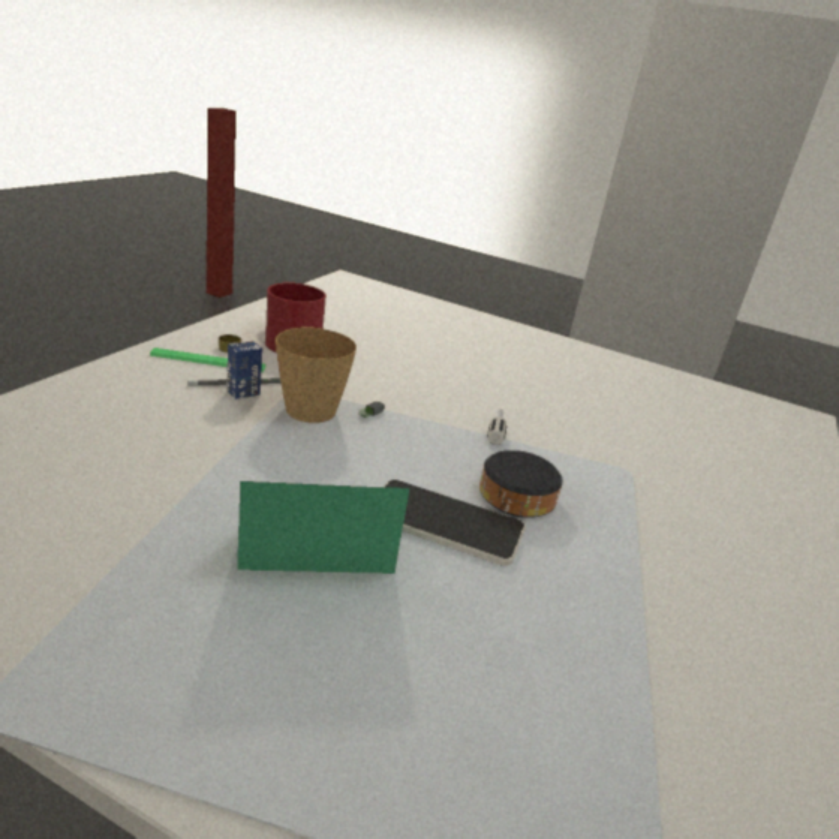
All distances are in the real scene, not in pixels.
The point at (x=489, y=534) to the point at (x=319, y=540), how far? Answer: approx. 17.4 centimetres
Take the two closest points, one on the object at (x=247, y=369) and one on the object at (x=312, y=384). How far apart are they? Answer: approx. 2.9 centimetres
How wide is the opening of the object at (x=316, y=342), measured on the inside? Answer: approx. 9.1 centimetres
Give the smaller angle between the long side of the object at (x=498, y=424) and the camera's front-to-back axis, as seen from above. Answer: approx. 6°
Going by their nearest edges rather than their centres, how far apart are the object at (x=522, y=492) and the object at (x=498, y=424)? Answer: approx. 5.8 centimetres
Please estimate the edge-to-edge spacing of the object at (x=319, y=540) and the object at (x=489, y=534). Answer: approx. 1.0 centimetres
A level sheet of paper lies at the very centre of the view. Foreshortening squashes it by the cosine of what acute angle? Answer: approx. 62°
